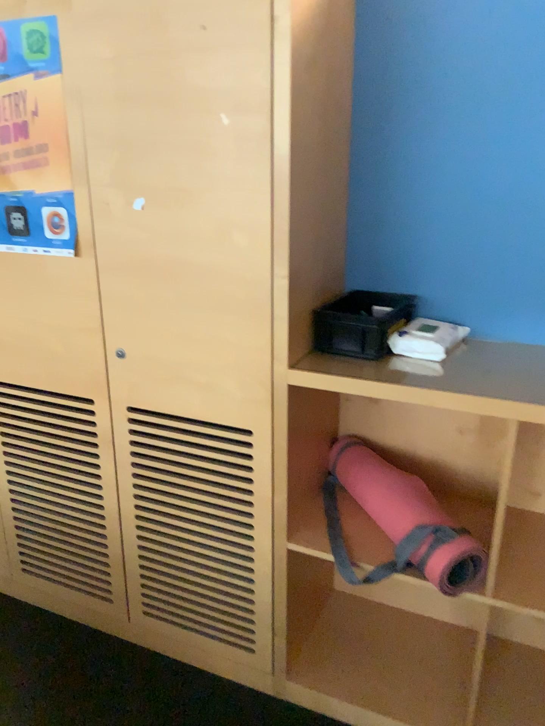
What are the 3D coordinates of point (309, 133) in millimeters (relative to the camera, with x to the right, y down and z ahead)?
(90, -528, 1438)

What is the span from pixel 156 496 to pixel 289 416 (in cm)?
54

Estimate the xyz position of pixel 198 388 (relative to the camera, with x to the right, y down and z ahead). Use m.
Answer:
(-0.20, 0.09, 1.64)

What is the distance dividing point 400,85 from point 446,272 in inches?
20.4

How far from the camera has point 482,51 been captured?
4.95ft

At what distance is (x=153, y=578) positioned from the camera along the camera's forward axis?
6.37ft

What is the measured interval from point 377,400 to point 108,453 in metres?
0.85

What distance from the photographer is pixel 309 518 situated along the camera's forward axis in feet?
5.71

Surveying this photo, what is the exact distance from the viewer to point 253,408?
159 cm

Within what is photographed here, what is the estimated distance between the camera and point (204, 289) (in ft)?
5.04

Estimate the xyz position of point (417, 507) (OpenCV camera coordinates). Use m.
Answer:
(0.39, 0.40, 1.60)

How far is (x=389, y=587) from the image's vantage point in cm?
210

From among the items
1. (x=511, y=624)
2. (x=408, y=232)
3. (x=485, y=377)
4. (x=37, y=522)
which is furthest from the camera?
(x=37, y=522)

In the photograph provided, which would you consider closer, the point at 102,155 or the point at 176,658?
the point at 102,155

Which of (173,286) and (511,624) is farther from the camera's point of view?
(511,624)

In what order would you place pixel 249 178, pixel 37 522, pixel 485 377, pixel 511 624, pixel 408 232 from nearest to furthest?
pixel 249 178, pixel 485 377, pixel 408 232, pixel 511 624, pixel 37 522

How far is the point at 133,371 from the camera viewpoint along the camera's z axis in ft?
5.63

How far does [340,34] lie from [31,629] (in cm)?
212

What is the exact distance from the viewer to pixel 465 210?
1.64 meters

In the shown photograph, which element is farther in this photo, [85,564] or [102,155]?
[85,564]

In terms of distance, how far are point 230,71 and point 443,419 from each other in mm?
1138

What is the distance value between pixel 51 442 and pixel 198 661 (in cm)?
85

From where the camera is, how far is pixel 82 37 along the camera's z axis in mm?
1478
